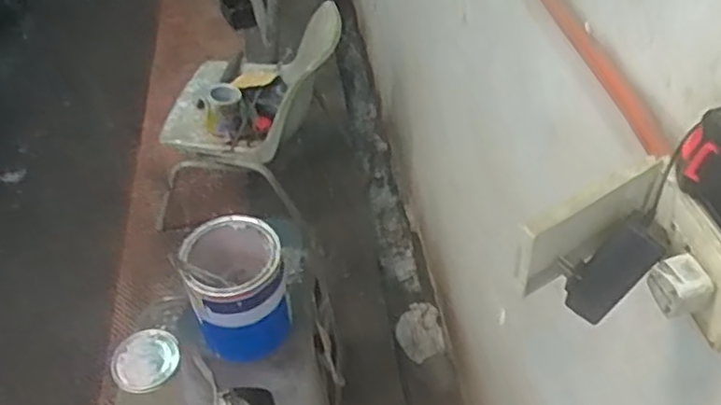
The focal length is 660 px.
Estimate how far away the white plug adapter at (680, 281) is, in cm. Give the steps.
Endpoints: (668, 257), (696, 312)
Physical span ≈ 4.6 cm
Apparent span = sqrt((696 - 668)^2 + (312 - 257)^2) = 62 px
Depth = focal length * physical span / apparent span = 660 * 4.6 / 62 = 49.0 cm
